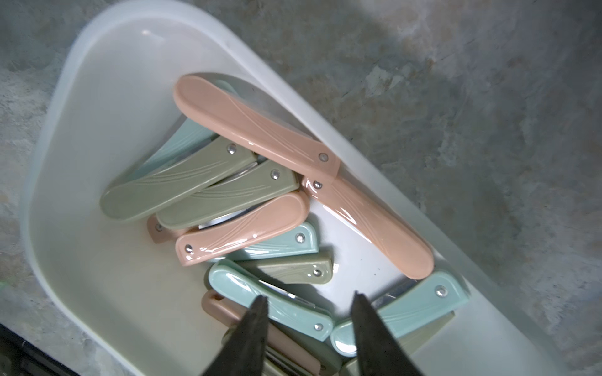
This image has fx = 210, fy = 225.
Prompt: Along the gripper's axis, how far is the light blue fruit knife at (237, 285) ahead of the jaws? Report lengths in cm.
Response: 4.0

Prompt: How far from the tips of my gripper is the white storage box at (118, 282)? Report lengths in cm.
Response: 13.6

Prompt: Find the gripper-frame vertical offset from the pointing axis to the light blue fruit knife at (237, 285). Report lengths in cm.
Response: down 3.6

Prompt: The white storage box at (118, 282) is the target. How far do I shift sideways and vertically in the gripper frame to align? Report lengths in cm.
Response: left 12.8 and down 3.0

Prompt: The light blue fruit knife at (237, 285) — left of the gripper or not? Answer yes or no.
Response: Yes

